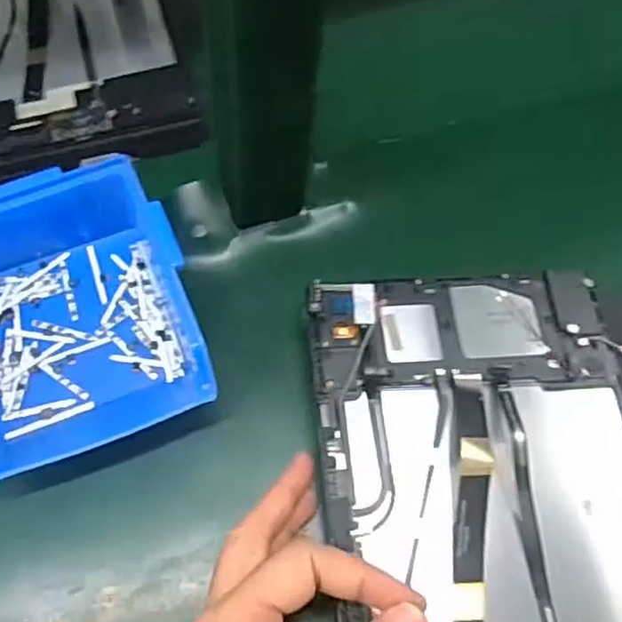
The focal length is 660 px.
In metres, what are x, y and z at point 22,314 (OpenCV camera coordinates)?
(-0.164, 0.002, 0.358)

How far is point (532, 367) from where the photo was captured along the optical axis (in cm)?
35.0

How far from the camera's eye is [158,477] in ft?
1.107

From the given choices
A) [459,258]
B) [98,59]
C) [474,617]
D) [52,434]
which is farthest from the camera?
[459,258]

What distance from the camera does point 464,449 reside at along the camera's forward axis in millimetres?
317

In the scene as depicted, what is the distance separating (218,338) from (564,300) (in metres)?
0.185

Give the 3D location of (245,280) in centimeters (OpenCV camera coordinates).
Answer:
(-3.9, -1.8, 38.6)

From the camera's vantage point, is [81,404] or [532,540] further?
[81,404]

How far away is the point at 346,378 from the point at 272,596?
12.1 cm

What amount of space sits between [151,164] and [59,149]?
0.184 ft

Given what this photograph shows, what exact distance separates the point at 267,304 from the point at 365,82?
0.892 ft

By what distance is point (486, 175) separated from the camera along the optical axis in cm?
56.4

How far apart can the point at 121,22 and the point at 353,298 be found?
10.14 inches

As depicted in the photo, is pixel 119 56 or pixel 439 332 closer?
pixel 439 332

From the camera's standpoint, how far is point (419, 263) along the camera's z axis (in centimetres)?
57.3

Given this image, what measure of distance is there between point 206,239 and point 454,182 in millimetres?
264

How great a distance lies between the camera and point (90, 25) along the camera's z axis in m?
0.440

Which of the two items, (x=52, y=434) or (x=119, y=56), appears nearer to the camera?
(x=52, y=434)

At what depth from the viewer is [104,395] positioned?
0.345 metres

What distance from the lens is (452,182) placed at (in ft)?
1.866

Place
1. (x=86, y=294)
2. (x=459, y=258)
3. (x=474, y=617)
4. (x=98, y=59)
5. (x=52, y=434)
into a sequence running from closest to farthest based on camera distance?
(x=474, y=617), (x=52, y=434), (x=86, y=294), (x=98, y=59), (x=459, y=258)

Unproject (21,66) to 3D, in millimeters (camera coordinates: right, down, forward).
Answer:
(-195, -165, 426)

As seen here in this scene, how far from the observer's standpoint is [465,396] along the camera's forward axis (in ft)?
1.109
